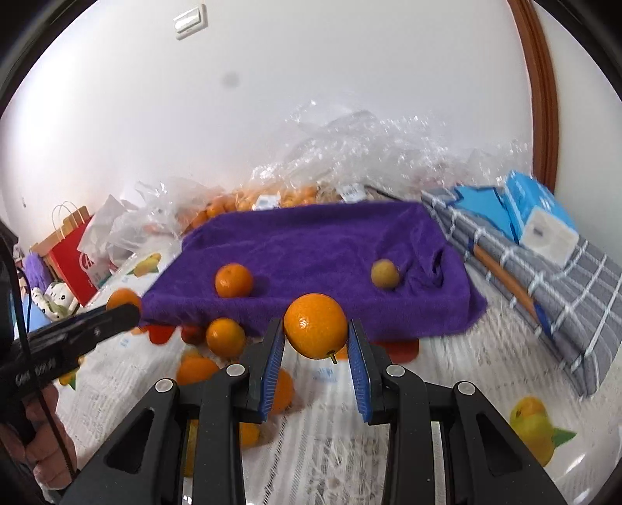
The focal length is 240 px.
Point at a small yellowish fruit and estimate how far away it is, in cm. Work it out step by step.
Pixel: (385, 274)
Opposite edges: (386, 259), (386, 289)
Span in pixels = 289 - 259 = 30 px
True span ≈ 2.9 cm
Distance from the camera = focal length * true span / span in pixels = 240 * 2.9 / 30 = 23.2 cm
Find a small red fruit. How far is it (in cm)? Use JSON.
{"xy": [193, 334], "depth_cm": 20.2}
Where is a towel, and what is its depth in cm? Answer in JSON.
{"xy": [323, 249], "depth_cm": 30.8}
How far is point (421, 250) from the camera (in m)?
0.247
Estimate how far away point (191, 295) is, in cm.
24.6
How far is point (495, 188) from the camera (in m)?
0.322
